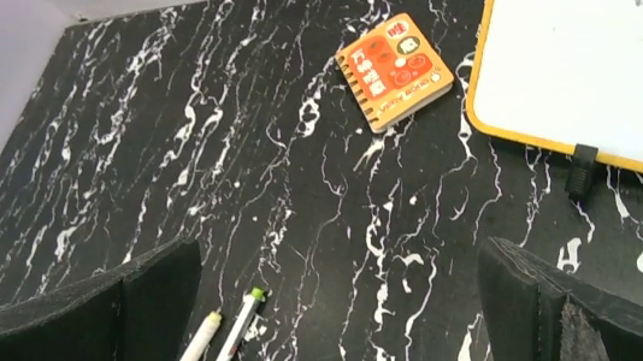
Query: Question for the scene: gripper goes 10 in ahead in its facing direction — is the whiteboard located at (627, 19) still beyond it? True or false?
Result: False
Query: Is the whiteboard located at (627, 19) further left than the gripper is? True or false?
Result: False
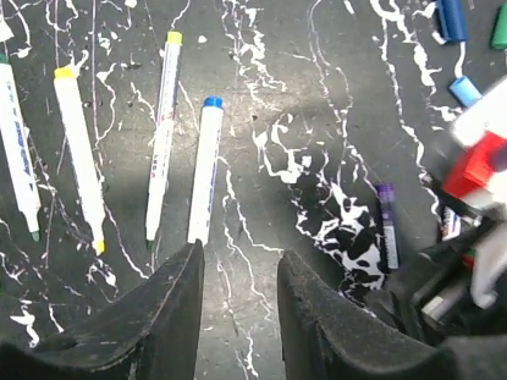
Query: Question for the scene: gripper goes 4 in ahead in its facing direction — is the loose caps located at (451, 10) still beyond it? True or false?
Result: True
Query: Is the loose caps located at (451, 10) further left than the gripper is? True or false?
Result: False
